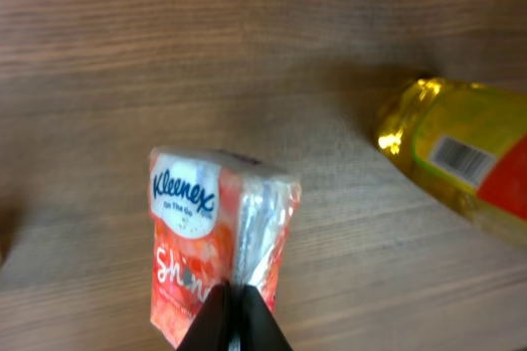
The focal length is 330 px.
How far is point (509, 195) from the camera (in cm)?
13.8
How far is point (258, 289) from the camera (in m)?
0.091
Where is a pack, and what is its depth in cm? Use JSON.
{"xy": [203, 236], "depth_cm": 9.6}
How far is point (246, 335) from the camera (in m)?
0.065
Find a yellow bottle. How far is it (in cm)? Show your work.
Position in the image: (480, 160)
Edge pixels: (459, 212), (514, 93)
Size in pixels = sqrt((514 - 459)**2 + (212 - 93)**2) = 131 px
True size ~ 6.4 cm
Depth = focal length * true size / size in pixels = 330 * 6.4 / 131 = 16.1 cm
